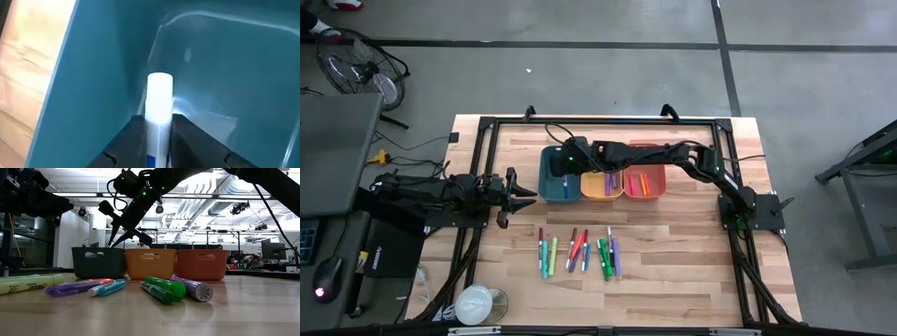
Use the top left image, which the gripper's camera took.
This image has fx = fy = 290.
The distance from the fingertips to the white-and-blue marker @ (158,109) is 1.4 cm.
